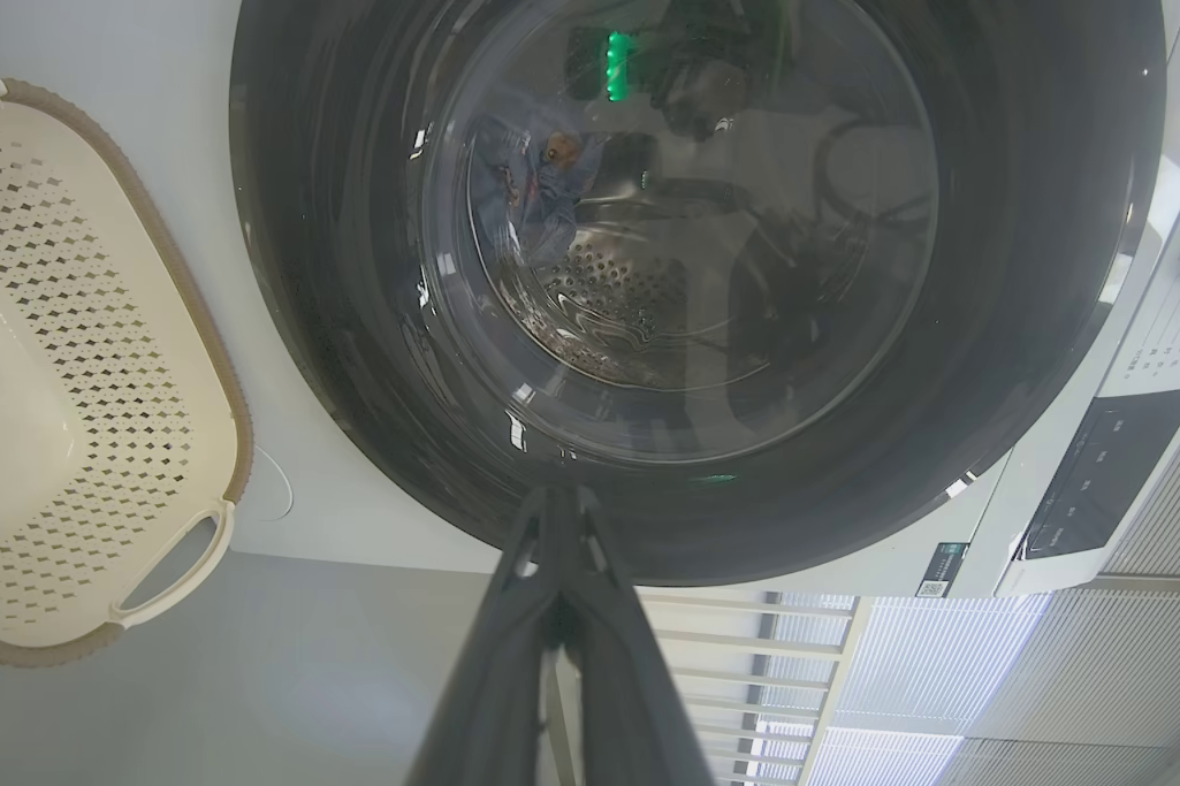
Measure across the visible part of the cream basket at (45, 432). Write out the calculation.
True span ≈ 30.5 cm
Edge pixels: (45, 91), (45, 664)
Apparent span = 664 - 91 = 573 px
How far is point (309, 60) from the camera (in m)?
0.27
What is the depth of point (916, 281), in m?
0.30
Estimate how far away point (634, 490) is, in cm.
38.6
